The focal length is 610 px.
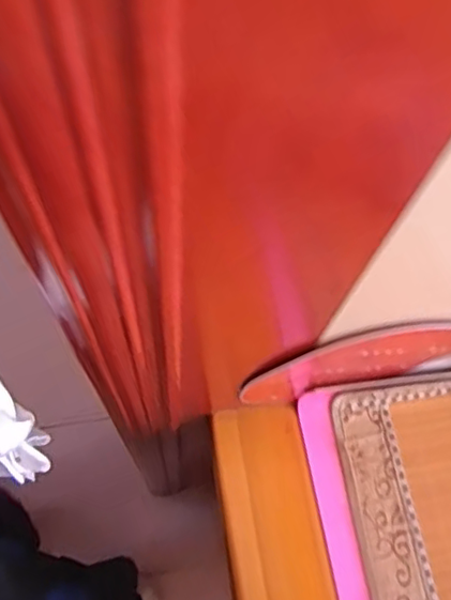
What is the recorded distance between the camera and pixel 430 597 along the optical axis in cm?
60.2

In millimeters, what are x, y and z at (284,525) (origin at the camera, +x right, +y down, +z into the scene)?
(55, 209, 625)

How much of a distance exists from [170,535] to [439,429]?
84.9 cm

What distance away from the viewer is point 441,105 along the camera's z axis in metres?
0.195

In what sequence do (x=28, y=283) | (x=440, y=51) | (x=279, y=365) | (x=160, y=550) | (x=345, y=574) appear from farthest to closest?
(x=28, y=283) → (x=160, y=550) → (x=345, y=574) → (x=279, y=365) → (x=440, y=51)

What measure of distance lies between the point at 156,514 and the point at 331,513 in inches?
32.28

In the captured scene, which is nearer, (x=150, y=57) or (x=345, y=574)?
(x=150, y=57)

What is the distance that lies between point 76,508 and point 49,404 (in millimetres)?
229

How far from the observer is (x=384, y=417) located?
25.50 inches

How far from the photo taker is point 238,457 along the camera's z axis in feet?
2.078

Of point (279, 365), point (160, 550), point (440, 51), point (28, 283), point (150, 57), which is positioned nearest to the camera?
point (150, 57)

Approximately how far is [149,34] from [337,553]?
1.901 ft

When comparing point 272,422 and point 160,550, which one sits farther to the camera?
point 160,550

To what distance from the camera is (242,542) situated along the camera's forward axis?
0.617 m

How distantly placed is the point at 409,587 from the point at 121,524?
2.906ft

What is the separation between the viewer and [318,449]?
63.6cm

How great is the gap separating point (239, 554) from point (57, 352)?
981mm

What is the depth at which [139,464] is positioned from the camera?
140.5 cm

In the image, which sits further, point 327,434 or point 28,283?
point 28,283

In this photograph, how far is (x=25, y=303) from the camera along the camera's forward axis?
1.604 meters

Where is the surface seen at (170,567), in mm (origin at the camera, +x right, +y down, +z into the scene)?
(-110, 524, 1328)

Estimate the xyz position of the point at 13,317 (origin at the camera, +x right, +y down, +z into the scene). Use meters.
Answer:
(-0.545, 0.038, 1.597)

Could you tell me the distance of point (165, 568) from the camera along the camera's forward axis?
1329mm
